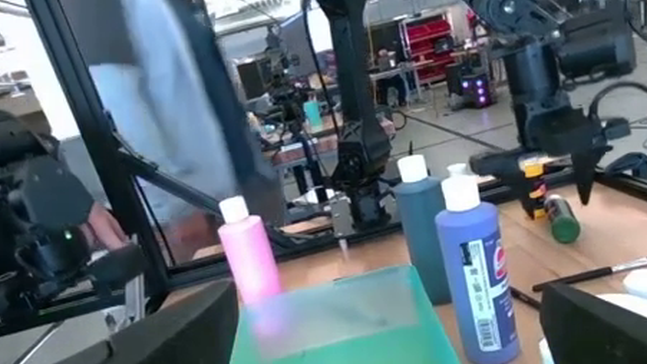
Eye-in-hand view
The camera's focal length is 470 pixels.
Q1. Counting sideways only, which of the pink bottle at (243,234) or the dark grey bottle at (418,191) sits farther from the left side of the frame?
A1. The dark grey bottle

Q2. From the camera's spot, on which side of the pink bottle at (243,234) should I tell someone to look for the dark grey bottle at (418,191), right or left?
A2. Right

